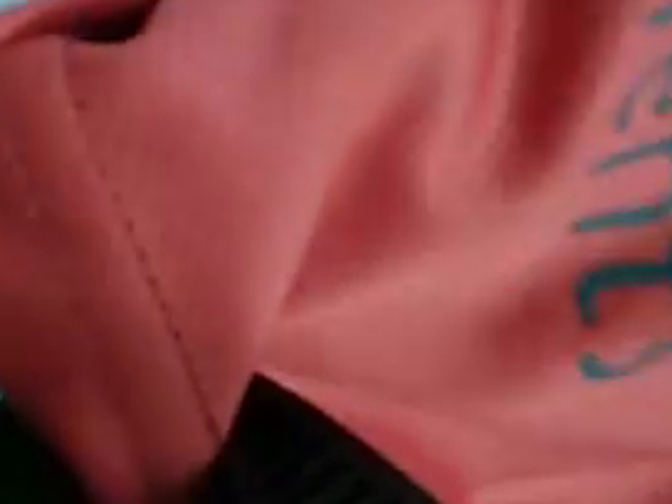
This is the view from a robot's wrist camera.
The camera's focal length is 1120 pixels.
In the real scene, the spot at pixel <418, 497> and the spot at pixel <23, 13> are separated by 57 mm, point to point.
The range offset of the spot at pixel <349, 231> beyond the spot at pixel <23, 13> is 20 mm.
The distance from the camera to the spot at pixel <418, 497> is 104 mm.
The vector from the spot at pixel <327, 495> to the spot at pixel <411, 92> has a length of 39 mm.
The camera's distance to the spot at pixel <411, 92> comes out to 111 mm.
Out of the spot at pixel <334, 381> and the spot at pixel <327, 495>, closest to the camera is the spot at pixel <327, 495>.
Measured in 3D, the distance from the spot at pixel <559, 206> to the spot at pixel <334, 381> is 34 mm.
